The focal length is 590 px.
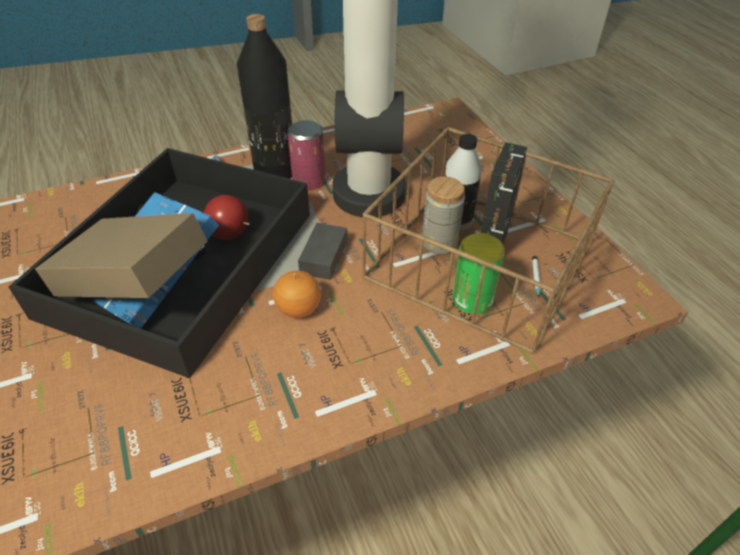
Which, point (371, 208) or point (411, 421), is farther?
point (371, 208)

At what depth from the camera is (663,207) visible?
7.367 feet

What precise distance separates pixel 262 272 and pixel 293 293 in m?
0.122

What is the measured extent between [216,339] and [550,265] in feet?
1.889

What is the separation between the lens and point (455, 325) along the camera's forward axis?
3.061ft

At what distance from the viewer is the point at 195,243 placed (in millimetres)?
903

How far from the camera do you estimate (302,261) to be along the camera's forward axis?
98.5 cm

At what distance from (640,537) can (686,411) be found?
0.415 metres

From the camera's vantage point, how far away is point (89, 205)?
44.68 inches

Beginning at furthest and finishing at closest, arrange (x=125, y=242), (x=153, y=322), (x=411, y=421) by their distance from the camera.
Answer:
(x=153, y=322), (x=125, y=242), (x=411, y=421)

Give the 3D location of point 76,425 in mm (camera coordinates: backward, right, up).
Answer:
(-804, -400, -202)

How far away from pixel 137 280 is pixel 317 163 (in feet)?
1.480

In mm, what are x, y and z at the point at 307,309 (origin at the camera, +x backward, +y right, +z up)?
(-908, -96, -49)

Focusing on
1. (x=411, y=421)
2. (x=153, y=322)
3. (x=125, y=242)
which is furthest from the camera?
(x=153, y=322)

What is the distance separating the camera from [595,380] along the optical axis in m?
1.691

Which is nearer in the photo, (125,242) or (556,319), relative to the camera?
(125,242)

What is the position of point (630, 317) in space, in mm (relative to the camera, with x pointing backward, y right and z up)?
(-946, 417, -64)

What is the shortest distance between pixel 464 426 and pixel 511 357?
75.0cm

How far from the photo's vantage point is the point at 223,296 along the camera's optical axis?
2.906 feet

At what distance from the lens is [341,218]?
1.113 m

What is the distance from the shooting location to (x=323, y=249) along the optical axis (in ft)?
3.299

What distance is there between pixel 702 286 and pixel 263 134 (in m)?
1.583

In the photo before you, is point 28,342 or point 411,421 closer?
point 411,421
